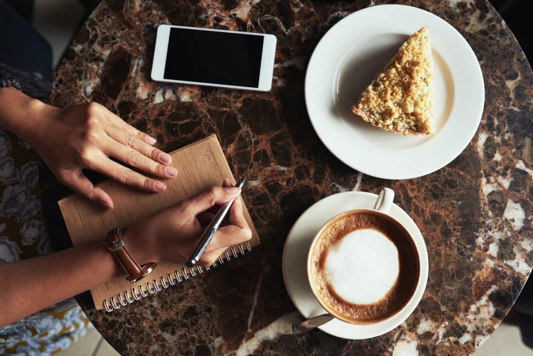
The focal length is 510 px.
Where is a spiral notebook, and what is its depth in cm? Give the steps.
Position in the image: (140, 206)
Opposite edges: (91, 289), (226, 161)
Size in pixels = √((226 − 91)² + (289 − 161)²) = 186 px
Actual size ≈ 21.1 cm
Depth = focal length × actual size / size in pixels = 510 × 21.1 / 186 = 57.9 cm
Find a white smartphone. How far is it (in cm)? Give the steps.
Position in the image: (214, 58)
Opposite edges: (154, 53), (273, 63)
Size in pixels = √((273 − 154)² + (63 − 53)²) = 119 px
Actual size ≈ 14.1 cm
Depth = focal length × actual size / size in pixels = 510 × 14.1 / 119 = 60.4 cm
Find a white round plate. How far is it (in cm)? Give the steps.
Position in the image: (361, 66)
Opposite edges: (313, 53), (474, 133)
Size in pixels = √((474 − 313)² + (133 − 53)²) = 180 px
Actual size ≈ 20.8 cm
Depth = focal length × actual size / size in pixels = 510 × 20.8 / 180 = 58.9 cm
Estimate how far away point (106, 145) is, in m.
0.57
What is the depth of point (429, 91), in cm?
58.0
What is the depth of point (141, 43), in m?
0.62
